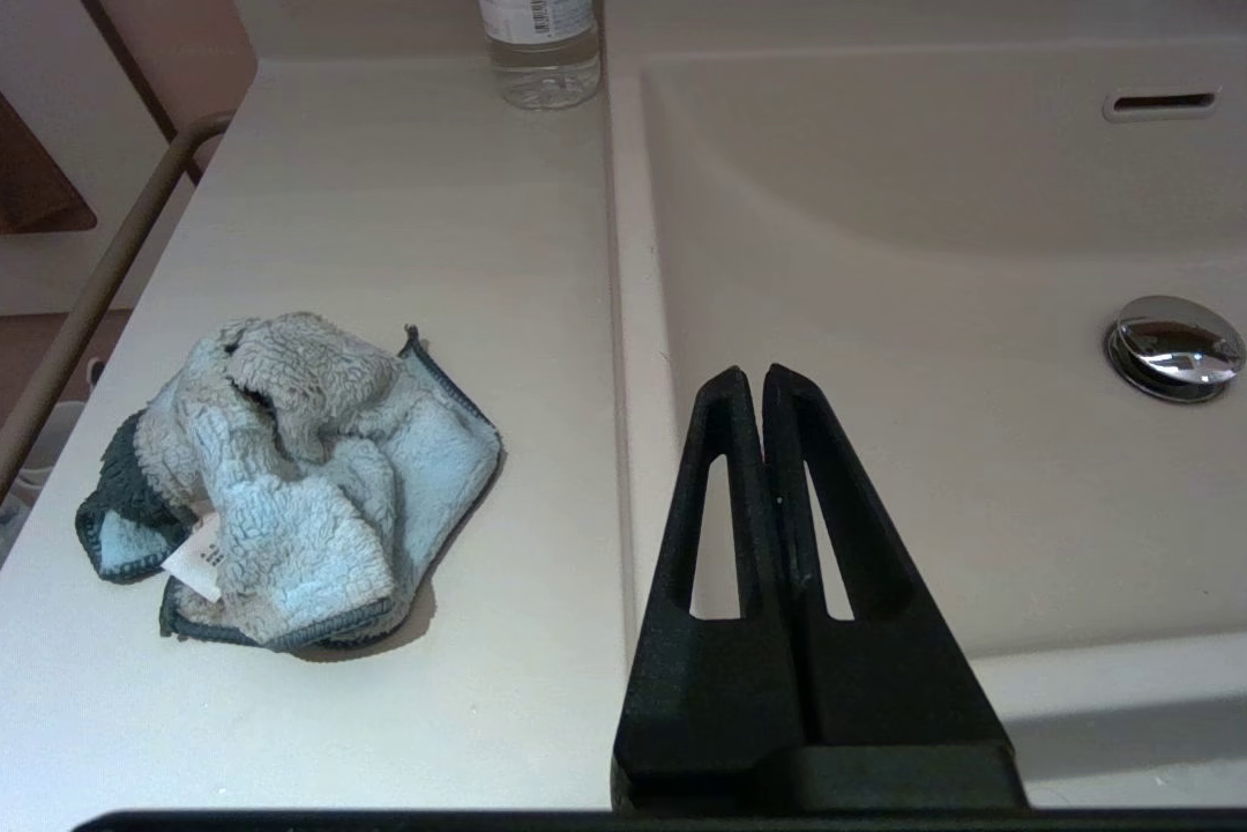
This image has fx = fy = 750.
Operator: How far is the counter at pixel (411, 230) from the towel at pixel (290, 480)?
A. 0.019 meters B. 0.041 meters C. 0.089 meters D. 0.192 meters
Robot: D
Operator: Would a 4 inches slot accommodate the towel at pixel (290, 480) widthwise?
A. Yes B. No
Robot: B
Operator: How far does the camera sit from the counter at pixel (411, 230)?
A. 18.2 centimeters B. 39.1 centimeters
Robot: B
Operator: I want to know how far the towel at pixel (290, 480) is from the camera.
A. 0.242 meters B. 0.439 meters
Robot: A
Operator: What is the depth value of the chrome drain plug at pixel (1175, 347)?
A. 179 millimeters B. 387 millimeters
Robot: B
